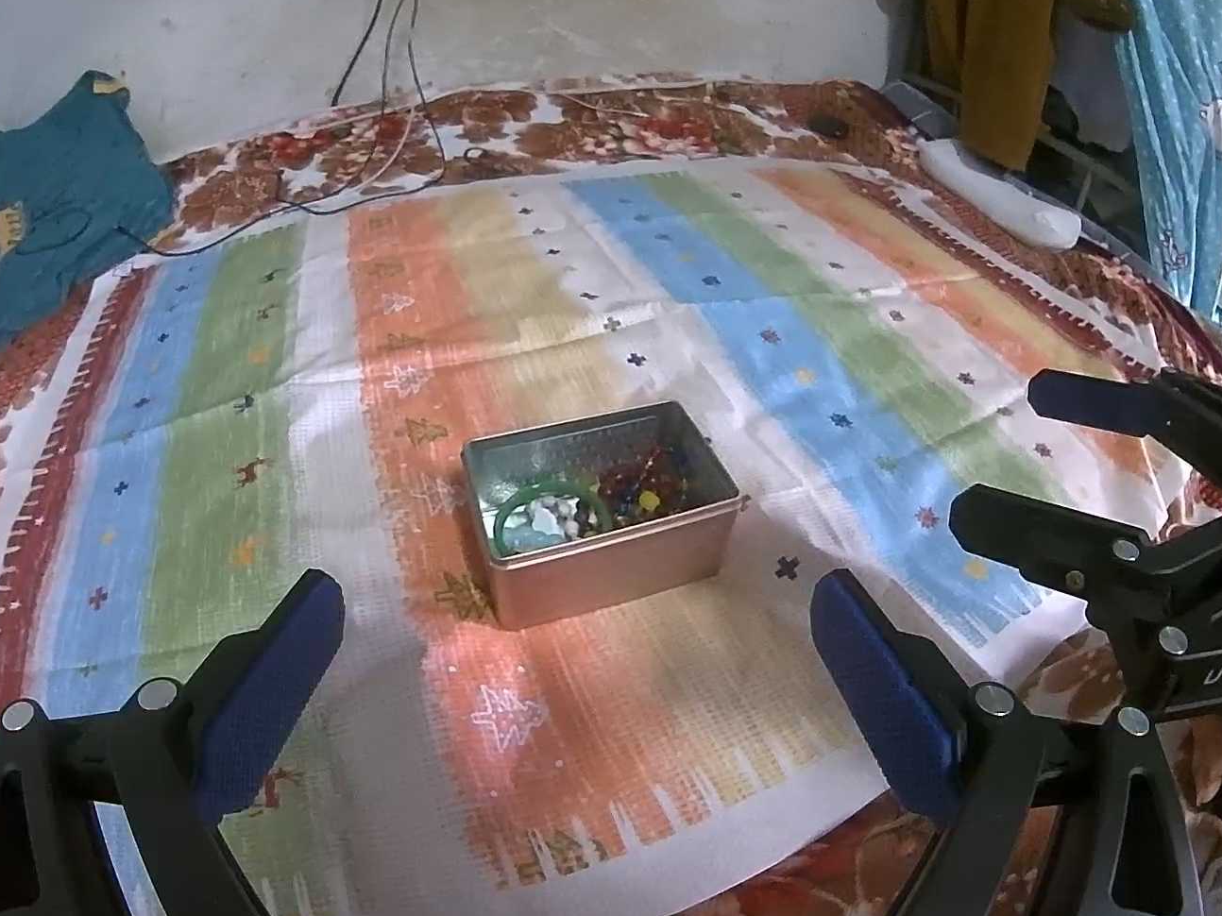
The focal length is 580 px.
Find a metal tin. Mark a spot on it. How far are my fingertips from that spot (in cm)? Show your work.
Where the fingertips would meet: pixel (575, 567), depth: about 13.1 cm
Metal tin: pixel (615, 567), depth: about 30.3 cm
Ahead = object depth - fingertip depth = 30.3 - 13.1 = 17.2 cm
Right of the fingertips: about 2.1 cm
Down from the fingertips: about 4.6 cm
Total distance = sqrt(ahead^2 + right^2 + down^2) = sqrt(17.2^2 + 2.1^2 + 4.6^2) = 17.9 cm
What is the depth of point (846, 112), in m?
1.066
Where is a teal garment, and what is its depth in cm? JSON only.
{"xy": [101, 187], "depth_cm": 67.9}
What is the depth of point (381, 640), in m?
0.293
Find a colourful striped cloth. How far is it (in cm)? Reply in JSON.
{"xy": [259, 409], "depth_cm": 43.8}
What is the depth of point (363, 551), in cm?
34.1
